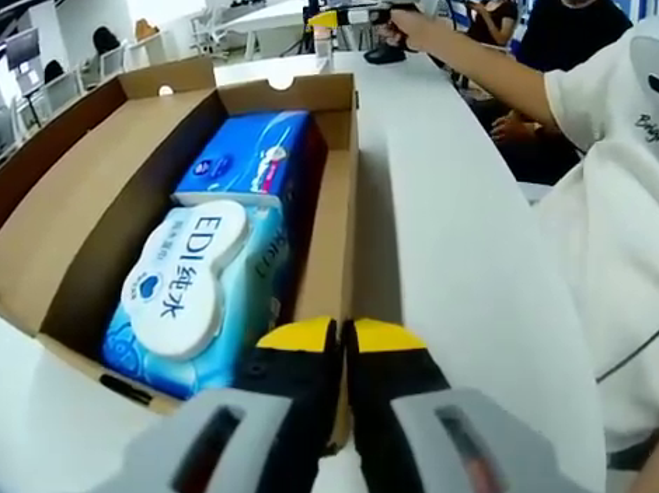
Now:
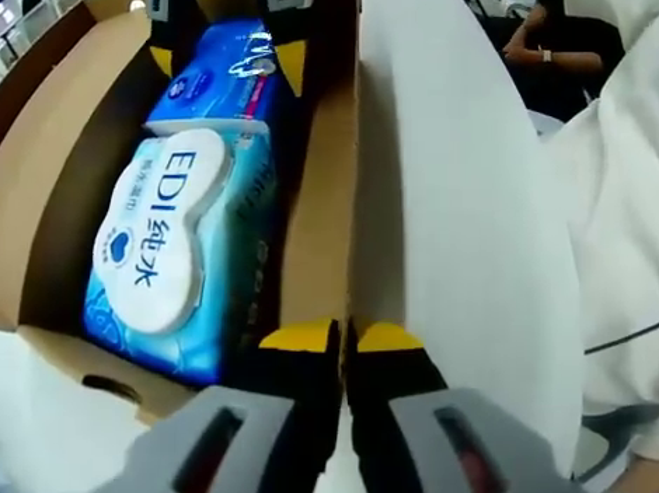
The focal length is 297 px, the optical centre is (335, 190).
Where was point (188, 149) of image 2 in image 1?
[214, 214]
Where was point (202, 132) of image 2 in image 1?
[225, 202]
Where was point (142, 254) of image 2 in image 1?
[170, 292]
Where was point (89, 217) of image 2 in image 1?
[117, 266]
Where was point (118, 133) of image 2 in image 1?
[151, 198]
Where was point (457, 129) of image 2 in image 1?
[448, 201]
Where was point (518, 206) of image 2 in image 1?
[508, 259]
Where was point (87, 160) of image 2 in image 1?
[124, 214]
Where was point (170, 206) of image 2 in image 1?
[197, 257]
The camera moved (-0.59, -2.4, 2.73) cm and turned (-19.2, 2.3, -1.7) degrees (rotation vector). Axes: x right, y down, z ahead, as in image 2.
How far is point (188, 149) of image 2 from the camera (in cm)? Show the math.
In image 1: (214, 214)
Lens distortion: too large to triangulate
Depth: about 14.6 cm
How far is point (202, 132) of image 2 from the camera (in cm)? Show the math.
In image 1: (225, 202)
Lens distortion: too large to triangulate
Depth: about 15.2 cm
